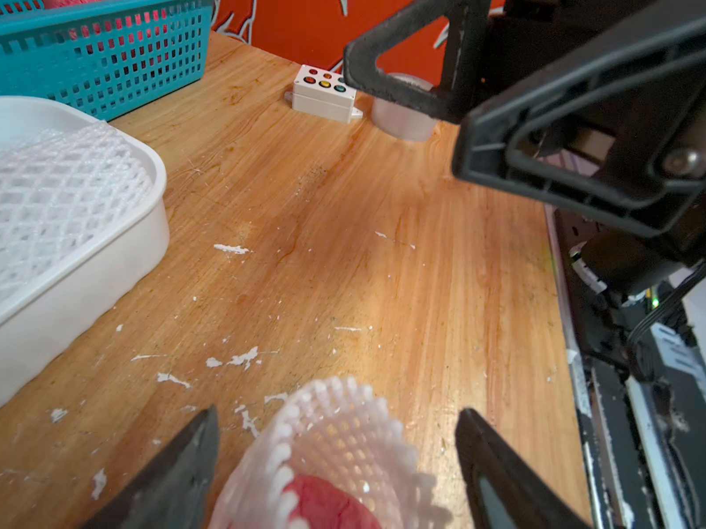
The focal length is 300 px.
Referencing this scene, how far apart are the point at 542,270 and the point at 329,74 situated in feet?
1.15

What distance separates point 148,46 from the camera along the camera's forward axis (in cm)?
29.7

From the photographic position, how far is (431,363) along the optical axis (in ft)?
0.75

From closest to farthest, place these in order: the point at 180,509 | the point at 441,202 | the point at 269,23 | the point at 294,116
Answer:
the point at 180,509
the point at 441,202
the point at 294,116
the point at 269,23

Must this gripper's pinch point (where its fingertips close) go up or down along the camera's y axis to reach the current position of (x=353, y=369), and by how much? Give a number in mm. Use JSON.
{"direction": "down", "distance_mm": 21}

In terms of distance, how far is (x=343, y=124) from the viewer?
0.41 m

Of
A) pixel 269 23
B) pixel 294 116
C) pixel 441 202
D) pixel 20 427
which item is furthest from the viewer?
pixel 269 23

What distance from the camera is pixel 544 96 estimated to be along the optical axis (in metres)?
0.07

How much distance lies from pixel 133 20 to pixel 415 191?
1.055ft

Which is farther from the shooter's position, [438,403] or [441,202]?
[441,202]

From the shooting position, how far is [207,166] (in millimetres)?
298

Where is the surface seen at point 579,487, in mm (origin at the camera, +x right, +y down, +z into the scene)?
(144, 134, 200)

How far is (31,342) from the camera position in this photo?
0.14 meters

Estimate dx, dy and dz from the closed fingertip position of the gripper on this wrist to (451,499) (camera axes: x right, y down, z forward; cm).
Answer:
(6.1, 8.0, 8.3)

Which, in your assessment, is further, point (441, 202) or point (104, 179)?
point (441, 202)

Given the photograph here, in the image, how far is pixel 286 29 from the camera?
1.792ft

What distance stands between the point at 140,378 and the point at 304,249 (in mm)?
145

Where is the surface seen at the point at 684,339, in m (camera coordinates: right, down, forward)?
(0.319, 0.067, 0.303)

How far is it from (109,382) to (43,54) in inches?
9.48

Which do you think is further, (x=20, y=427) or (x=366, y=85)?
(x=20, y=427)

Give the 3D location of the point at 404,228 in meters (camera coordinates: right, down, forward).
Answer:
(0.053, -0.036, 0.309)

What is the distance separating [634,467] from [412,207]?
10.13 inches

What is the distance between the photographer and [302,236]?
0.27 meters

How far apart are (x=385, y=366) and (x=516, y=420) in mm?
97

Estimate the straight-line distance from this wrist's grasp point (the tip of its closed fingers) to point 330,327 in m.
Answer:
0.13

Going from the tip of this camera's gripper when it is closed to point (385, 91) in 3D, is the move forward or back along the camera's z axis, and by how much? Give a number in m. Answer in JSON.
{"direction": "forward", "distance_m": 0.035}

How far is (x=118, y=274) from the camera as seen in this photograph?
180 mm
